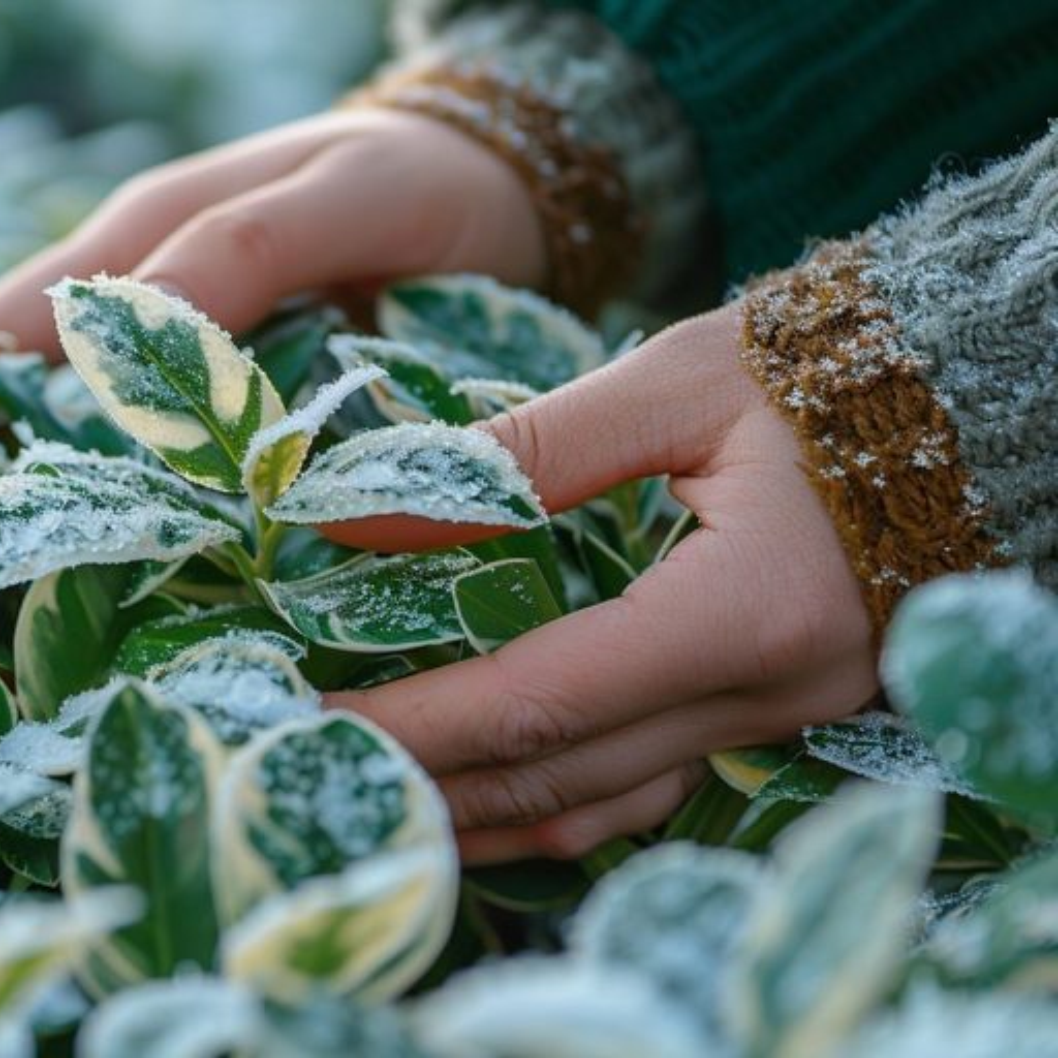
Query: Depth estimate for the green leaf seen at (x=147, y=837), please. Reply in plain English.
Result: Seen from the camera, the green leaf seen at (x=147, y=837) lies at a depth of 45.4 centimetres.
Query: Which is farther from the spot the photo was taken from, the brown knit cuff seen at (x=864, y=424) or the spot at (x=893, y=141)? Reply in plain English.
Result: When the brown knit cuff seen at (x=864, y=424) and the spot at (x=893, y=141) are compared by camera distance, the farther is the spot at (x=893, y=141).
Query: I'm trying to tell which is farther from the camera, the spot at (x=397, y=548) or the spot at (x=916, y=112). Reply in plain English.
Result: Measured from the camera, the farther of the spot at (x=397, y=548) and the spot at (x=916, y=112) is the spot at (x=916, y=112).
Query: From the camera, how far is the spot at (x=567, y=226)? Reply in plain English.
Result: The spot at (x=567, y=226) has a depth from the camera of 77.4 centimetres.
